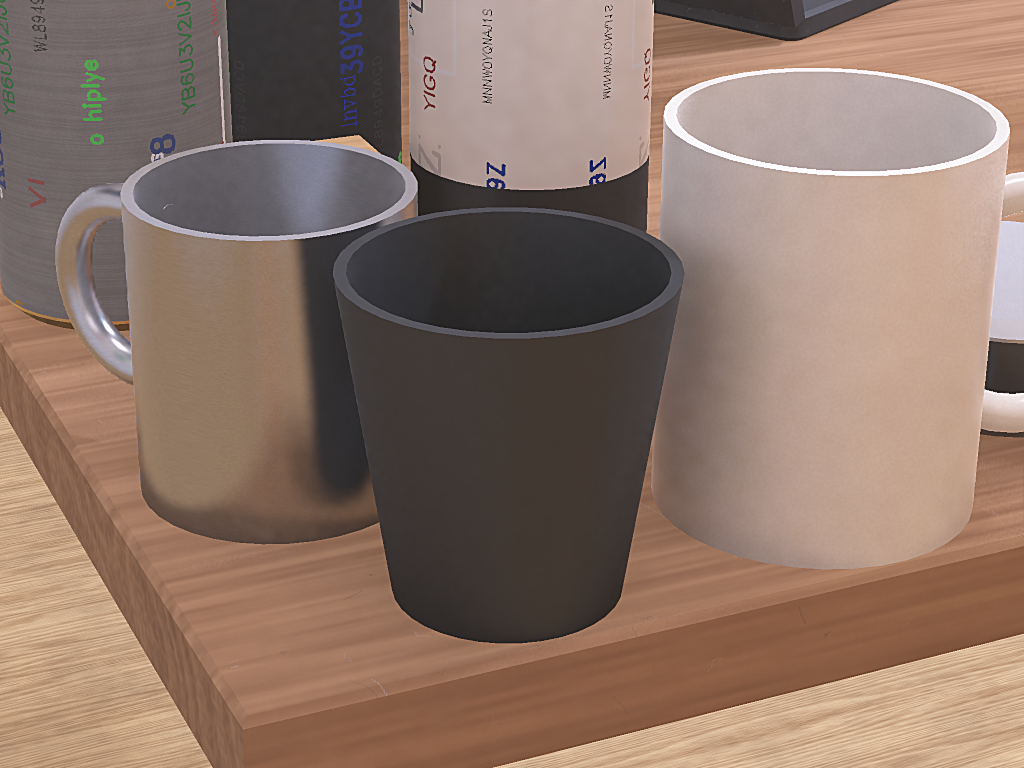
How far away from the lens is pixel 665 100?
91.6 centimetres

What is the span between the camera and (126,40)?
0.665 meters

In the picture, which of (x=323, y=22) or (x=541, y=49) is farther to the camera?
(x=323, y=22)

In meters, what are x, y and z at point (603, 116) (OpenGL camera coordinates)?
(0.028, 0.081, -0.702)

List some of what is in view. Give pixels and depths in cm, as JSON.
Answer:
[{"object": "mug", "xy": [239, 330], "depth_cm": 56.0}]

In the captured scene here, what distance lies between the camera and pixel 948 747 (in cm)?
218.0

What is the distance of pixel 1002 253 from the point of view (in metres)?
0.672

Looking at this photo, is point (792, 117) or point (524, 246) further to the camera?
point (792, 117)

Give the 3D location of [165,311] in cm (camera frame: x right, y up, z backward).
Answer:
(-8.4, 1.8, -56.6)

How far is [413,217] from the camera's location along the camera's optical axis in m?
0.561

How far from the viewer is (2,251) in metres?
0.710

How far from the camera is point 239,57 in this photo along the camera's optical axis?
779 mm

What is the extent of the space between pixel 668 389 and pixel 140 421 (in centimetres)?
13.5

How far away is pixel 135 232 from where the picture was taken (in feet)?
1.859

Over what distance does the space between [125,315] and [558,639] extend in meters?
0.217

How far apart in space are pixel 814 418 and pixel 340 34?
281 mm

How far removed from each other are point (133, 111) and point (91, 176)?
0.077 feet

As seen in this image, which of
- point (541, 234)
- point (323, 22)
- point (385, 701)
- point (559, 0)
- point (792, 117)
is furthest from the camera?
point (323, 22)
